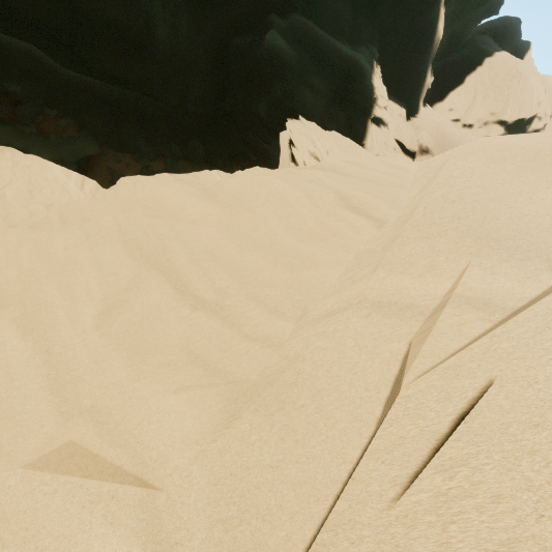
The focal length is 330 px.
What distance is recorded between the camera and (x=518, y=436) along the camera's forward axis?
1.15m

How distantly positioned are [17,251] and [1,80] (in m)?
20.7

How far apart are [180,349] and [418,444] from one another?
9.88 feet

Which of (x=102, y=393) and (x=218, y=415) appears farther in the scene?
(x=102, y=393)

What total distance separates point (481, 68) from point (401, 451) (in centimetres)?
6159

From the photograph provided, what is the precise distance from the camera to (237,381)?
302cm

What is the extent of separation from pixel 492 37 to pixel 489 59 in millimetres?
13412

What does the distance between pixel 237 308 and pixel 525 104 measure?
60.0m

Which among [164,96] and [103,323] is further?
[164,96]

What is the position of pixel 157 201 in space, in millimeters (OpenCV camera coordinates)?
(-2553, -1613, 7166)

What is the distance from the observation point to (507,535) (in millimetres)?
1033

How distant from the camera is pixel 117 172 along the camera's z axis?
2294 cm

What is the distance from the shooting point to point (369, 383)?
2085 millimetres

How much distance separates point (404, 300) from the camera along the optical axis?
2.40 metres

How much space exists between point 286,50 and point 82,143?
15.3 m

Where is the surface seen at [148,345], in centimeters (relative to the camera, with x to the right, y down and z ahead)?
(-157, 86, 412)

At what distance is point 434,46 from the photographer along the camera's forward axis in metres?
38.3

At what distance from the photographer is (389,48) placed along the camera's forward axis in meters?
36.3

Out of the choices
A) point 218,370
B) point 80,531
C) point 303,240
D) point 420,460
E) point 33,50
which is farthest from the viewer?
point 33,50

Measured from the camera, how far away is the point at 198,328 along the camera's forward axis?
406 centimetres

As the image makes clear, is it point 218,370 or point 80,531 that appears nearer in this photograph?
point 80,531

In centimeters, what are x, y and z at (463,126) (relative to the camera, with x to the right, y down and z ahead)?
(2706, -2153, 4733)

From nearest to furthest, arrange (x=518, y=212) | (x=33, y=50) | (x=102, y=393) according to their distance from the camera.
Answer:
1. (x=518, y=212)
2. (x=102, y=393)
3. (x=33, y=50)
